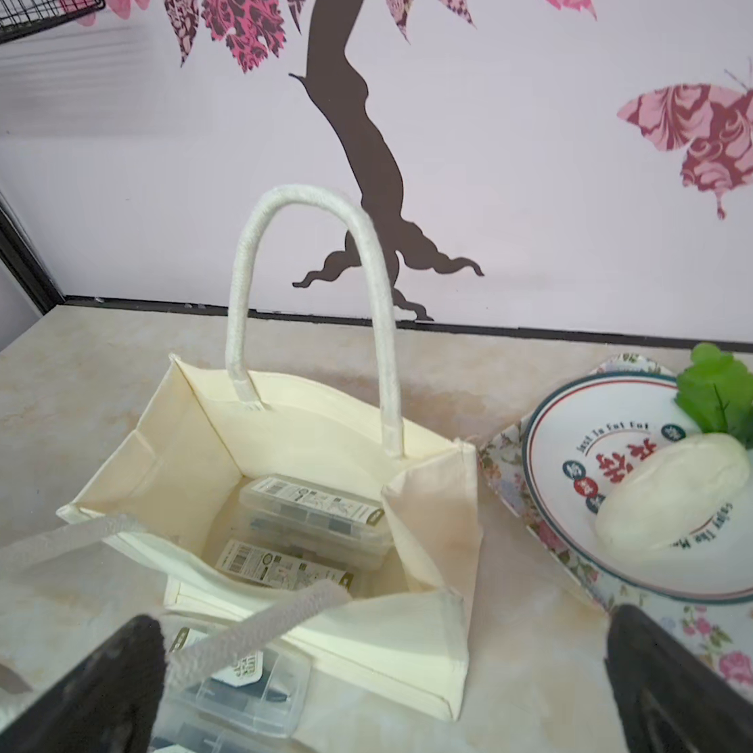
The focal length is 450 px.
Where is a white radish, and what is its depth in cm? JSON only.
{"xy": [693, 475], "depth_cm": 31.6}
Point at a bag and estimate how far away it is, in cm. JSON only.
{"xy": [228, 424], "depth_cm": 35.3}
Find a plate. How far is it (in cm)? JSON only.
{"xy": [611, 416], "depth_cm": 41.1}
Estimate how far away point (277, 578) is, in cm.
34.7
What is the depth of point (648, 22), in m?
0.365
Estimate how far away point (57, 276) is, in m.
0.735
